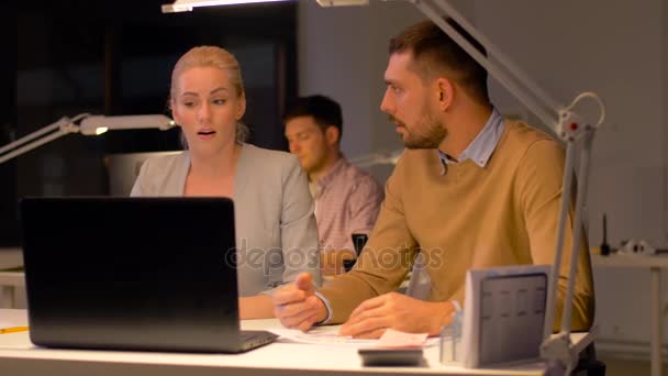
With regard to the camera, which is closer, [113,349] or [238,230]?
[113,349]

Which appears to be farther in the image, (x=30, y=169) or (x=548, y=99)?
(x=30, y=169)

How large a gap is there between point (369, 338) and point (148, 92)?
479cm

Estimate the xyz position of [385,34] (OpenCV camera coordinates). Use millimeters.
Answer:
(339, -1016, 6461)

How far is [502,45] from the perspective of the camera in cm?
619

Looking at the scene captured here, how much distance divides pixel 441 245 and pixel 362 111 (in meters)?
4.10

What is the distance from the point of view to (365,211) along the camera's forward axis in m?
4.67

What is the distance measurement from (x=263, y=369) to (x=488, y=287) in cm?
41

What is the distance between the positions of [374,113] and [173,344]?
4796 millimetres

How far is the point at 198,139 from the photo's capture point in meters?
2.64

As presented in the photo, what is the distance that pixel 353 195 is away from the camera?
186 inches

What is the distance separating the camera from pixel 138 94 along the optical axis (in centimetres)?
648

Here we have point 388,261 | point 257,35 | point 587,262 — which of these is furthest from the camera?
point 257,35

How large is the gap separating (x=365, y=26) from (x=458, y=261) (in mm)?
4249

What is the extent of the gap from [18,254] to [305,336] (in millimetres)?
3075

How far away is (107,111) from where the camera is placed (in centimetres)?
634

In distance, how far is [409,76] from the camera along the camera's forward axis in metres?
2.49

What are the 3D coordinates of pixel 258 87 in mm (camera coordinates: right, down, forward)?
(-524, -700, 6781)

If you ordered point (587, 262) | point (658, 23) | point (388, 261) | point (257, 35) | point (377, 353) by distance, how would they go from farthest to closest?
point (257, 35), point (658, 23), point (388, 261), point (587, 262), point (377, 353)

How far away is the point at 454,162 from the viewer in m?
2.50

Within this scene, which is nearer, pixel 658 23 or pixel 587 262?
pixel 587 262

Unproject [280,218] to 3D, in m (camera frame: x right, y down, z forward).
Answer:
(-0.15, 0.08, 2.66)

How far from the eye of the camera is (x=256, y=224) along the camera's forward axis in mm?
2625
